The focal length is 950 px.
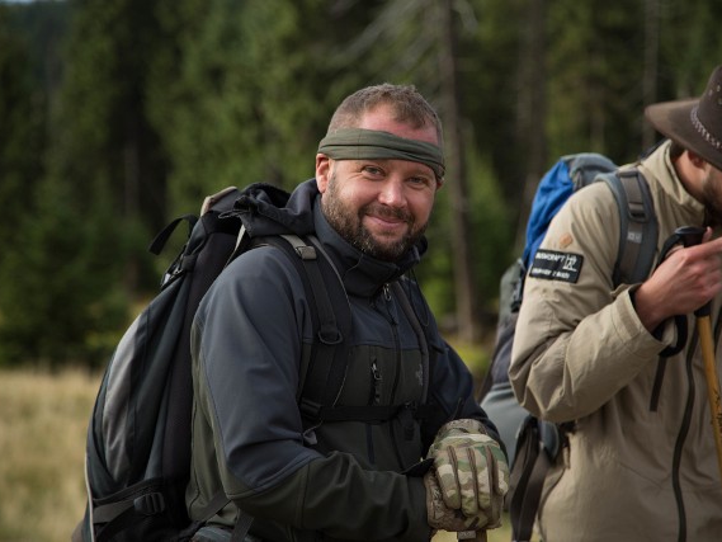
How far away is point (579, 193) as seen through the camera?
317 cm

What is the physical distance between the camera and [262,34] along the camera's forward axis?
28.1 meters

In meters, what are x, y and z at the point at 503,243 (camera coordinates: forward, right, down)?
(25.03, 3.77, -0.74)

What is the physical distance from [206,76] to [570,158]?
3475cm

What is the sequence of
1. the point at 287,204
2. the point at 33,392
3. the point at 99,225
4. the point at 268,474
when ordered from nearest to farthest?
the point at 268,474, the point at 287,204, the point at 33,392, the point at 99,225

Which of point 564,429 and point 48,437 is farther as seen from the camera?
point 48,437

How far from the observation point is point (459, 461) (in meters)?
2.30

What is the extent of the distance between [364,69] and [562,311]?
23.6 meters

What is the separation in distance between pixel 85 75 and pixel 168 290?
39265mm

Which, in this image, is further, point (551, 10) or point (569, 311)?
point (551, 10)

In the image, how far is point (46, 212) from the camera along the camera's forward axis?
17.2 m

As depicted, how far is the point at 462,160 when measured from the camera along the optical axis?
19358 mm

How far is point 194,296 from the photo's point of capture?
8.08 ft

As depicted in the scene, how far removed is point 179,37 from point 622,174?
39.0m

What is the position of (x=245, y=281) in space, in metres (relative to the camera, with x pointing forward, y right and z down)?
(2.27, -0.28, 0.02)

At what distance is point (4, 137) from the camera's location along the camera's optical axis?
36894mm

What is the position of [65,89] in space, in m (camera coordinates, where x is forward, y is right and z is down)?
(40.18, -12.49, -7.67)

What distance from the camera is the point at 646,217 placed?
3073mm

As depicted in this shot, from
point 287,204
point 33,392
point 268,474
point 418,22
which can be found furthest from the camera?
point 418,22

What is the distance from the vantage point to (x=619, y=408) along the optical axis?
308 centimetres

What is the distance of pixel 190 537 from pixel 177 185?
1370 inches

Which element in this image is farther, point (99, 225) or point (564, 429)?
point (99, 225)

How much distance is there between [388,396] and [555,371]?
755 millimetres
